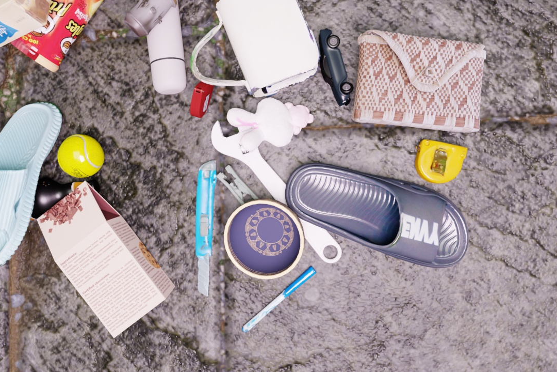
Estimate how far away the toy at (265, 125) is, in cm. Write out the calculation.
Edge pixels: (239, 139), (313, 116)
Real size ≈ 11.3 cm
Size in pixels = √((313 - 239)² + (139 - 116)²) = 77 px
Focal length ≈ 470 px
Depth = focal length · real size / size in pixels = 470 · 11.3 / 77 = 69.0 cm
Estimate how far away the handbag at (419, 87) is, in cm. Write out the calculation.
Edge pixels: (357, 75), (481, 87)
Real size ≈ 17.1 cm
Size in pixels = √((481 - 357)² + (87 - 75)²) = 125 px
Depth = focal length · real size / size in pixels = 470 · 17.1 / 125 = 64.3 cm
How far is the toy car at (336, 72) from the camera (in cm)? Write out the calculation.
Edge pixels: (322, 29), (344, 105)
Real size ≈ 11.4 cm
Size in pixels = √((344 - 322)² + (105 - 29)²) = 79 px
Depth = focal length · real size / size in pixels = 470 · 11.4 / 79 = 67.8 cm
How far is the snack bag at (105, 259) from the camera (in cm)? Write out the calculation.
Edge pixels: (60, 200), (146, 314)
Real size ≈ 21.1 cm
Size in pixels = √((146 - 60)² + (314 - 200)²) = 143 px
Depth = focal length · real size / size in pixels = 470 · 21.1 / 143 = 69.3 cm
